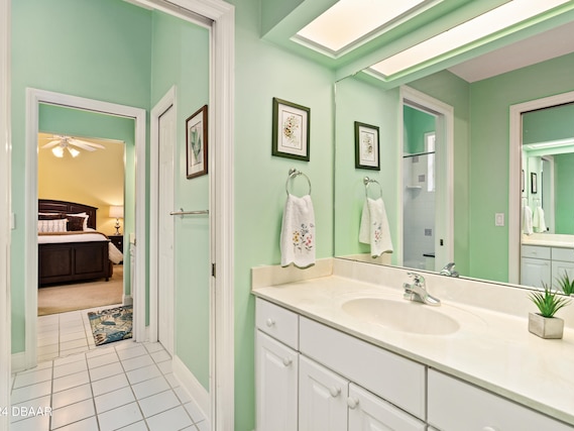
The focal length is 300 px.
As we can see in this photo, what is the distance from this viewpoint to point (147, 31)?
301 cm

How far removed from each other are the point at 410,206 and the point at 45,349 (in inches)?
129

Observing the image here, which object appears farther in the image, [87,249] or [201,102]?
[87,249]

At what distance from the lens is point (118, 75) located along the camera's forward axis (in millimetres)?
2834

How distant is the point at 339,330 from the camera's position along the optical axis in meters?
1.04

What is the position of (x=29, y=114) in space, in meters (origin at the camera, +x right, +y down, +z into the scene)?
(-2.04, -0.80, 2.43)

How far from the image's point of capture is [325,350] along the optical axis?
1102mm

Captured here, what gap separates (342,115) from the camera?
185 cm

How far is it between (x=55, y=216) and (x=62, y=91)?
15.6ft

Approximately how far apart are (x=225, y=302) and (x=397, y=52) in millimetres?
1505

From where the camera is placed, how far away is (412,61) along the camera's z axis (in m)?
1.50

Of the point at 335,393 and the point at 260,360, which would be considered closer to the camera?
the point at 335,393

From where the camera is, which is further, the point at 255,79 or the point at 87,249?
the point at 87,249

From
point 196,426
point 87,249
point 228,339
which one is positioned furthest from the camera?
point 87,249

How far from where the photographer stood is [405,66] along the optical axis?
1.54 m

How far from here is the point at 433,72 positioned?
142 centimetres

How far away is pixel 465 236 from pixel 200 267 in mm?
1470

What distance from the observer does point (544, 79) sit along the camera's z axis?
3.52 ft

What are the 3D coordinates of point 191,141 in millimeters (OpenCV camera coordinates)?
(-632, -487, 1996)

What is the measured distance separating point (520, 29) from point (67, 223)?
7.55 m

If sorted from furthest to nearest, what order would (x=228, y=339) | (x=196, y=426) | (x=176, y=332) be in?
(x=176, y=332) → (x=196, y=426) → (x=228, y=339)

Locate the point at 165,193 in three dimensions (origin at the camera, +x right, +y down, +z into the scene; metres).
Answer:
(-1.07, -0.20, 2.68)

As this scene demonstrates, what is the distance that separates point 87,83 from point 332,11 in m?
2.35
